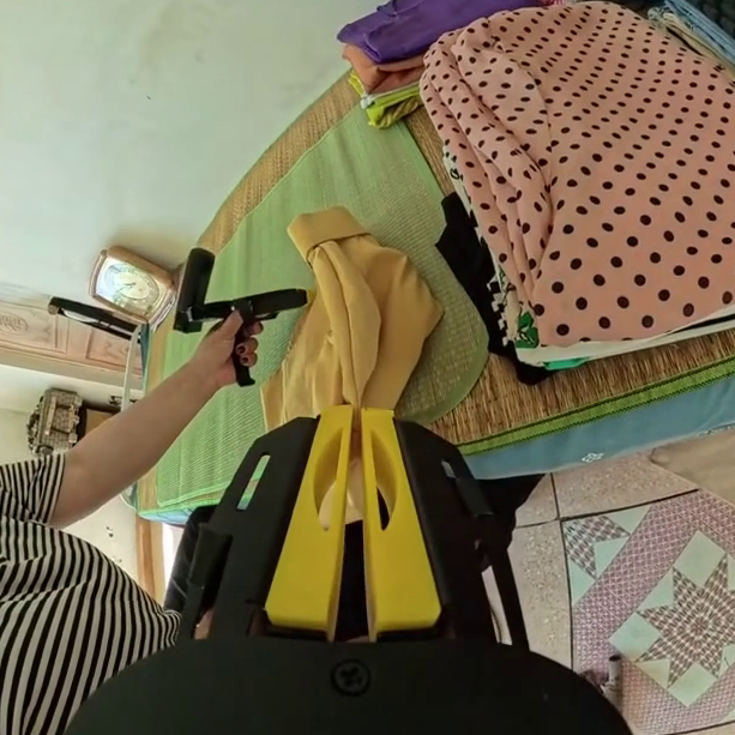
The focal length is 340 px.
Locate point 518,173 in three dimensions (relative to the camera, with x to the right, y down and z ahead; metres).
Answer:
(0.086, -0.113, 0.167)

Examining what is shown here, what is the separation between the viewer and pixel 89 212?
31.14 inches

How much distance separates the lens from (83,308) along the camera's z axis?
45.34 inches

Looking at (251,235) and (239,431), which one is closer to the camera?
(239,431)

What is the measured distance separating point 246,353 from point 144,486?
2.883 ft

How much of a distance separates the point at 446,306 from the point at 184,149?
877mm

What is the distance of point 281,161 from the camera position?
71.6cm

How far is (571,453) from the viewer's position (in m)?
0.248

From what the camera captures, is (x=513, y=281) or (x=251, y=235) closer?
(x=513, y=281)

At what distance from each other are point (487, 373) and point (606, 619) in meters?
0.630

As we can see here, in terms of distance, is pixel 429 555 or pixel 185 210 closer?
pixel 429 555

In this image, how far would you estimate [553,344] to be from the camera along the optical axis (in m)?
0.155

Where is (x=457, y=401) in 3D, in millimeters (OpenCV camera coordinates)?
(78, 28, 285)

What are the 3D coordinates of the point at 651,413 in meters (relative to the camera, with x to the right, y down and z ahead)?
(0.205, 0.025, 0.191)

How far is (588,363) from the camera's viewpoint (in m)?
0.220

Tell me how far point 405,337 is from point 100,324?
1.553 metres

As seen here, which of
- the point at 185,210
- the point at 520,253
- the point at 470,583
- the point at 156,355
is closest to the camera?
the point at 470,583

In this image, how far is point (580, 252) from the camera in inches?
5.73

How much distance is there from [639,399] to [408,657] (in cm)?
23.7

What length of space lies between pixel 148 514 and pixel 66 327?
3.829 ft

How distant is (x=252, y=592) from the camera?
0.053 meters

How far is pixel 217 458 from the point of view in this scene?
57.4 cm

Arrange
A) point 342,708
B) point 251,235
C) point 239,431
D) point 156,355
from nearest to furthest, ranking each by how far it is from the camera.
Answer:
point 342,708, point 239,431, point 251,235, point 156,355
